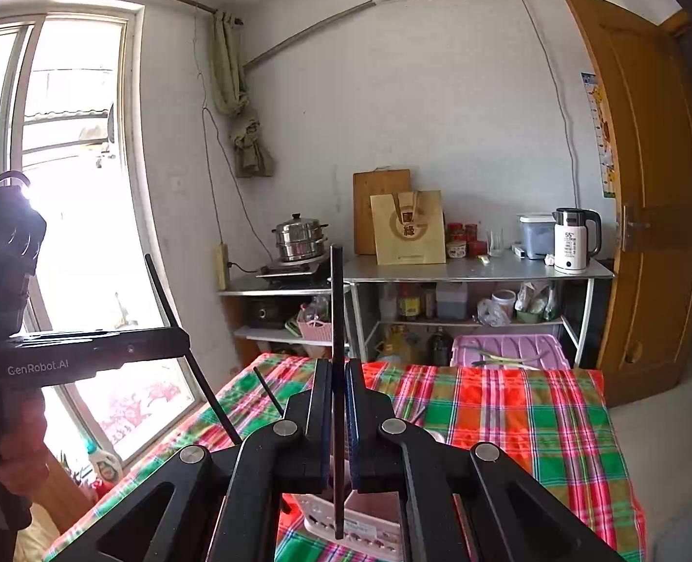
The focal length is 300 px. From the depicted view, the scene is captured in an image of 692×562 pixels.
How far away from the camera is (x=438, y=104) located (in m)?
1.28

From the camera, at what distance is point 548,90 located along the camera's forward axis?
1.02m

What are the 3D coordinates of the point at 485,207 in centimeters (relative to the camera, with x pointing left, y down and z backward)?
(-70.2, -37.3, -136.1)

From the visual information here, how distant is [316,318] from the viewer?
1350mm

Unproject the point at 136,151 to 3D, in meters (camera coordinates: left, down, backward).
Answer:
(0.964, -0.617, -1.044)

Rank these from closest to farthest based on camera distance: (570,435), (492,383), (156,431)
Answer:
(570,435)
(492,383)
(156,431)

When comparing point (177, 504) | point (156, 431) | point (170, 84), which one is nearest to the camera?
point (177, 504)

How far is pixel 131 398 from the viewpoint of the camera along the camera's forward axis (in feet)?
5.20

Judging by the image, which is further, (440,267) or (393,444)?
(440,267)

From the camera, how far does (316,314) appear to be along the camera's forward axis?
4.489ft

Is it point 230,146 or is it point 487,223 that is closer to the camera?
point 487,223

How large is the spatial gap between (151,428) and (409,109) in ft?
7.25

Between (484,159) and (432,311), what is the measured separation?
82.4 centimetres

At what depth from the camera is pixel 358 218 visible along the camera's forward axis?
156.7 centimetres

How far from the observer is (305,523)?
28.2 centimetres

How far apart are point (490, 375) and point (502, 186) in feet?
3.71

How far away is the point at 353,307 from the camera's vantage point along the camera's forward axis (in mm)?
1278

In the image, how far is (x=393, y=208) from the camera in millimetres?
1254

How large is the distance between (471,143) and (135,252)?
171.1cm

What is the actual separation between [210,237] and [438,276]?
1.11m

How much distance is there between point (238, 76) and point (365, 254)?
1.29m

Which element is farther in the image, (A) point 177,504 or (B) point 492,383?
(B) point 492,383

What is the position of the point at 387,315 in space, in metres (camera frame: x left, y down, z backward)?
(-0.216, 0.177, -1.550)
